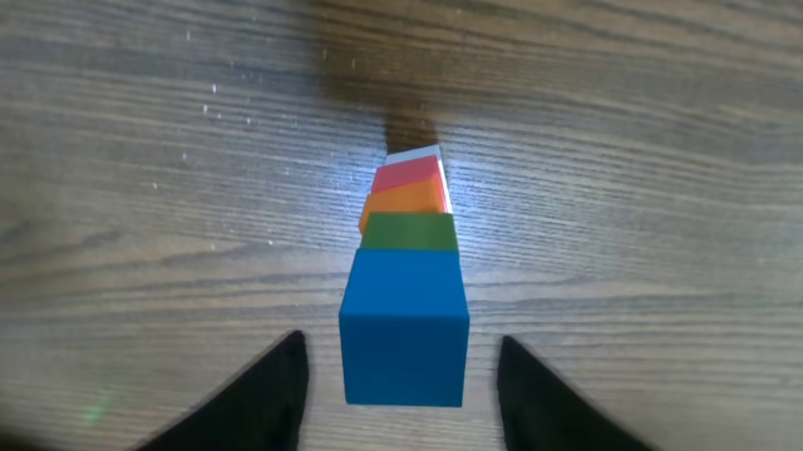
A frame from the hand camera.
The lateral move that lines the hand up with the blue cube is 1 mm to the right.
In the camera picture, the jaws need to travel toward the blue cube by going up.
